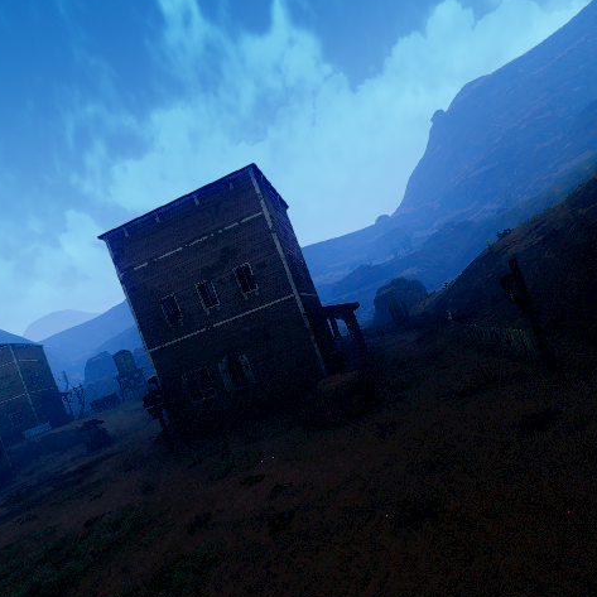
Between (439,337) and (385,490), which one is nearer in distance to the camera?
(385,490)

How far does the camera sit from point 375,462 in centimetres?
907

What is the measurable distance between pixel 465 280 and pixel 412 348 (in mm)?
11001

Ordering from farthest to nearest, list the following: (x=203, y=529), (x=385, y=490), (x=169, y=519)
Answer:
(x=169, y=519) > (x=203, y=529) > (x=385, y=490)

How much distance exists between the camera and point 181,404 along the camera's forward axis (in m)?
19.2

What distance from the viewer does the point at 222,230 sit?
19.0 m

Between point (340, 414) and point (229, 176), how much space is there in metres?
11.7

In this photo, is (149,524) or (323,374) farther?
(323,374)

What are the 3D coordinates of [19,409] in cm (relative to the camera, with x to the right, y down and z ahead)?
(-3255, 1304, 4496)

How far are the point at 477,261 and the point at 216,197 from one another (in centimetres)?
2168

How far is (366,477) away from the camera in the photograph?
27.5 ft

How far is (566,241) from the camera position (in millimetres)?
16467

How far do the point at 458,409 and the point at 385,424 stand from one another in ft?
7.33

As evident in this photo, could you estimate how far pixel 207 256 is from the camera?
19080mm

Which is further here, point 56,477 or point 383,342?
point 383,342

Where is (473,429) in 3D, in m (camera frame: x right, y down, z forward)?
(3.90, 2.96, 8.96)

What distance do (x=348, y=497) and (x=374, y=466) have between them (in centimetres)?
133

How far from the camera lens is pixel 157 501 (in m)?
12.0

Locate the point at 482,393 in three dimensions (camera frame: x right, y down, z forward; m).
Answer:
(4.90, 2.57, 10.81)

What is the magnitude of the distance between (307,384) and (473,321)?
10.9 meters

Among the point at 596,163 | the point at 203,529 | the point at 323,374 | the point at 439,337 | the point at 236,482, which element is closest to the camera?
the point at 203,529

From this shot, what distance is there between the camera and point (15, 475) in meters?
34.1

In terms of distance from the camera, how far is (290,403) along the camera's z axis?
18.5m
